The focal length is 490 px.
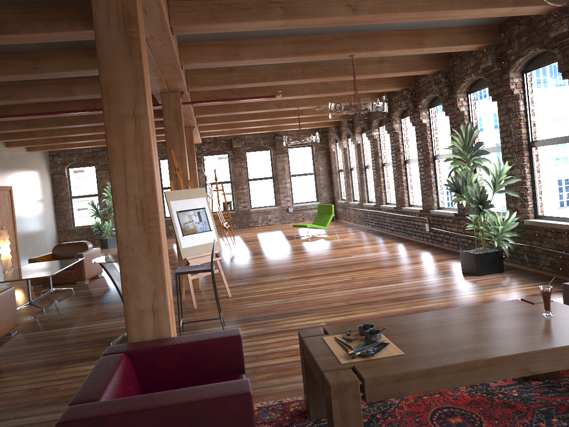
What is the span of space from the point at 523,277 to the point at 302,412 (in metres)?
4.33

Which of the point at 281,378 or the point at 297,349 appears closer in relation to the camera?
the point at 281,378

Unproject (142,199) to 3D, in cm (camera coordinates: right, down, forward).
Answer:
(-94, 6, 325)

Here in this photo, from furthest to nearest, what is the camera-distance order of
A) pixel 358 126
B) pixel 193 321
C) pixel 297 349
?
1. pixel 358 126
2. pixel 193 321
3. pixel 297 349

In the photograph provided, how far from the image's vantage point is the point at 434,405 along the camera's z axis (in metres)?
3.14

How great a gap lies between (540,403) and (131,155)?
302 centimetres

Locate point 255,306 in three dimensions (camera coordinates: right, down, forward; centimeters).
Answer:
(-36, 146, 625)

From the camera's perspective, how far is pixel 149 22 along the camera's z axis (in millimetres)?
4434

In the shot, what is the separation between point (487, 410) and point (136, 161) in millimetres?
2704

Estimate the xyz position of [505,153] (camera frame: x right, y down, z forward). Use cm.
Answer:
(314, -53, 699)

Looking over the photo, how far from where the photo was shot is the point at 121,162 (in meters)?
3.23

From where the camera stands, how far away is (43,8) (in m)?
4.54

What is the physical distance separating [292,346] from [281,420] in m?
1.43

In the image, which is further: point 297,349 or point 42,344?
point 42,344

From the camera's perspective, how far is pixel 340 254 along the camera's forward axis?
961cm

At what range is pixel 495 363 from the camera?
2.48m

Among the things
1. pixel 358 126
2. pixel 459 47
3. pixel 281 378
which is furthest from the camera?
pixel 358 126

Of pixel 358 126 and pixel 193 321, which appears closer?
pixel 193 321

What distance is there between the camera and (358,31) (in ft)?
21.1

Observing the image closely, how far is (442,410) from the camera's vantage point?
3073 mm

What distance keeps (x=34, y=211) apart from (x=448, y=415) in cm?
1397

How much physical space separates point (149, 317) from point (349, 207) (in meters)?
12.6

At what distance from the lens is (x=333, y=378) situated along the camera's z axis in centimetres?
241
